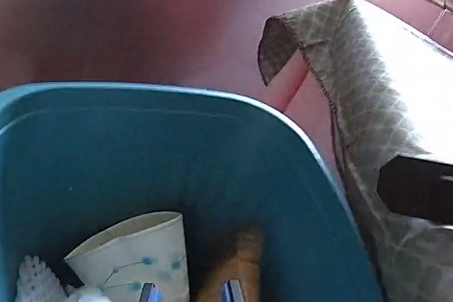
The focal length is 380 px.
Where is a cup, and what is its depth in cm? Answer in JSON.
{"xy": [140, 250], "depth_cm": 25.4}
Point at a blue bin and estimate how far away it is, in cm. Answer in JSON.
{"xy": [43, 166], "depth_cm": 21.0}
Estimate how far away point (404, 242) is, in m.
0.134
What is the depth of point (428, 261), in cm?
11.9
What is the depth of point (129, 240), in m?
0.253
